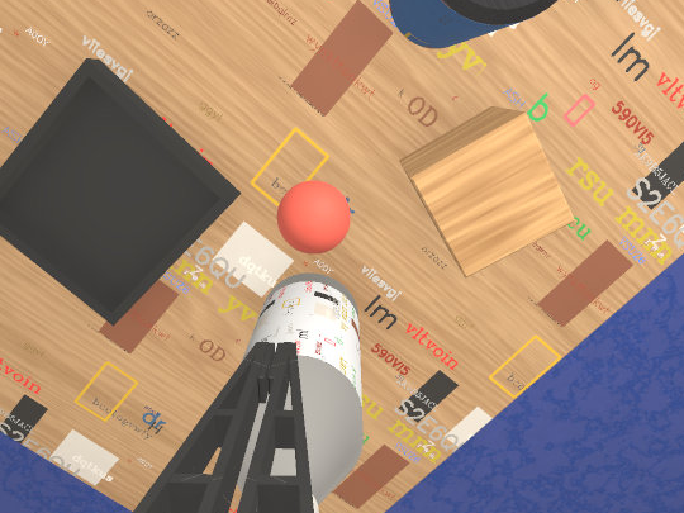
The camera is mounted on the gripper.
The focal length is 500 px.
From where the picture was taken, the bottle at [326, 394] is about 21.3 cm away.
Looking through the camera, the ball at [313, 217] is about 27.3 cm away.
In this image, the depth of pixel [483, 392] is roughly 35.7 cm.
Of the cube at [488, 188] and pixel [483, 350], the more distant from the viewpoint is pixel [483, 350].
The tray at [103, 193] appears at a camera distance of 31.0 cm.
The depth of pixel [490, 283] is 32.9 cm.
